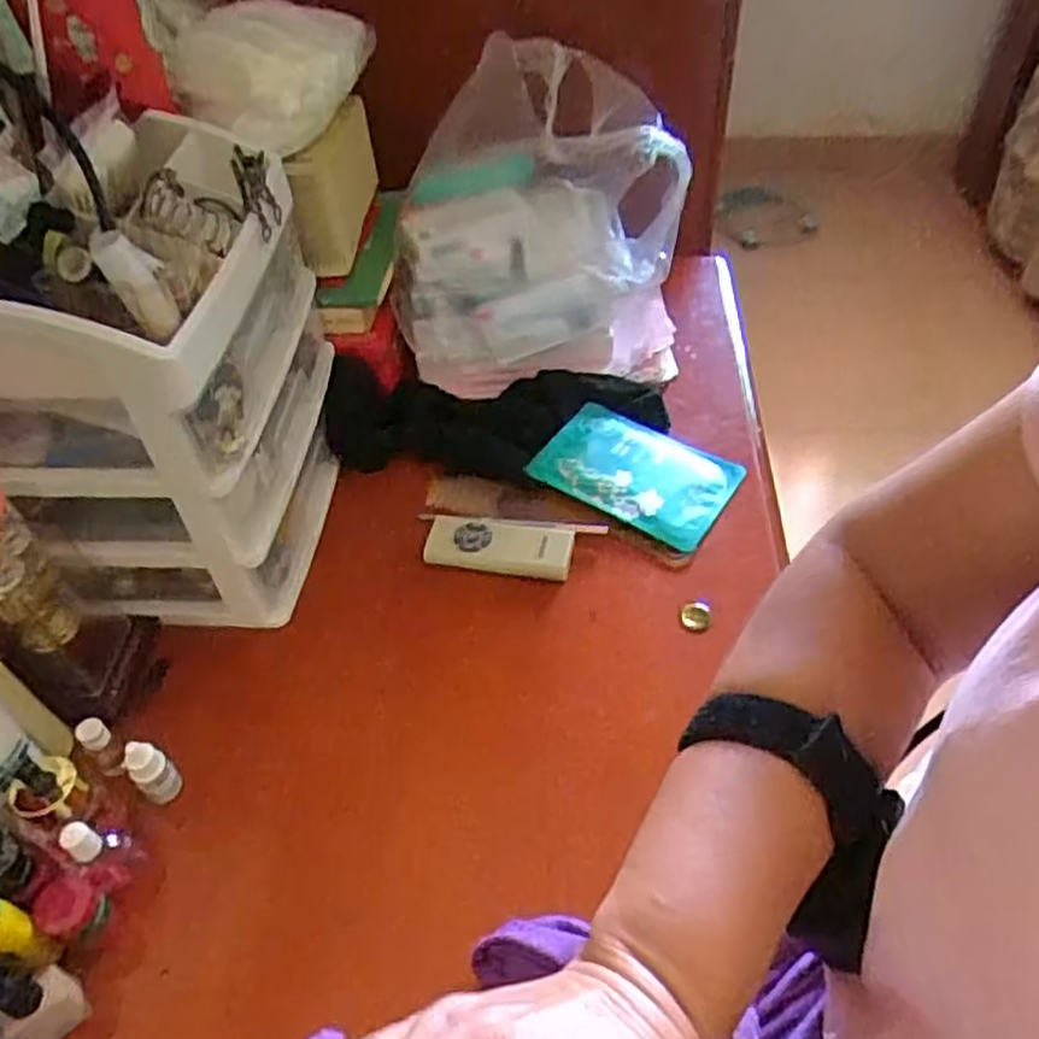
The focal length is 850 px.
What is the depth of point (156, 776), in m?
0.489
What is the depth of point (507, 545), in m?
0.615
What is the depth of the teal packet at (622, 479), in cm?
66.8
